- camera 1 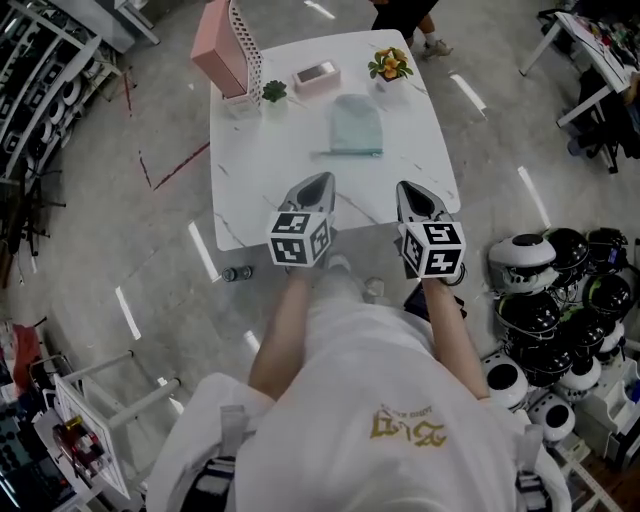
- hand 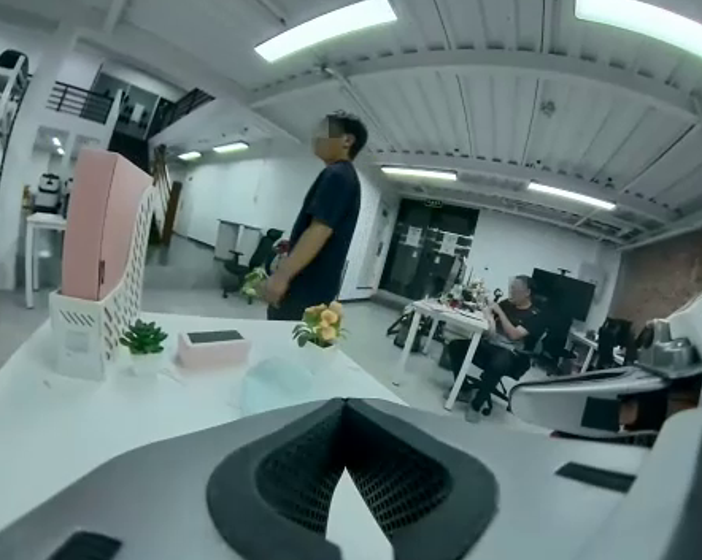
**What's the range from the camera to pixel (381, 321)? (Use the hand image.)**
4.03 m

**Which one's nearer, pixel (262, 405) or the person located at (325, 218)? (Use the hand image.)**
Pixel (262, 405)

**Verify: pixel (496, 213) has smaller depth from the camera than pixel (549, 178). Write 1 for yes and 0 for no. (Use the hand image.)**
0

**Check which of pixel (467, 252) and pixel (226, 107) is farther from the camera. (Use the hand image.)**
Pixel (467, 252)

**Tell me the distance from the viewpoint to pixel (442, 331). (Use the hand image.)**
3.43 m

